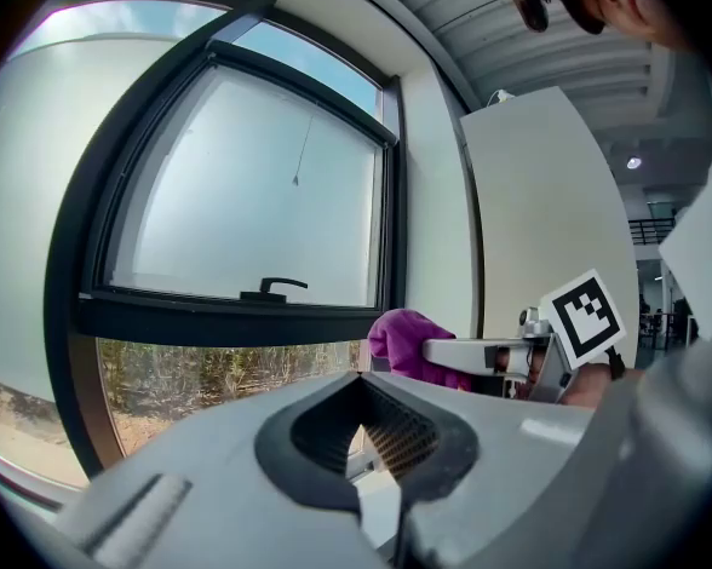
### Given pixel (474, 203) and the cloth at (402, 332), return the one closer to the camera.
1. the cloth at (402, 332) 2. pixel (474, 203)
1

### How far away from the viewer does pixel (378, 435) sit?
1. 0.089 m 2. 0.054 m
1

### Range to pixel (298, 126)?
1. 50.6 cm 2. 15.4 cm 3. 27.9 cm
1

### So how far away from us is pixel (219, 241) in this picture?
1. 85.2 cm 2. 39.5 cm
2

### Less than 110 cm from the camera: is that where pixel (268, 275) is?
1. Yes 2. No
1

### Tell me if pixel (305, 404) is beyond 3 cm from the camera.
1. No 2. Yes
2

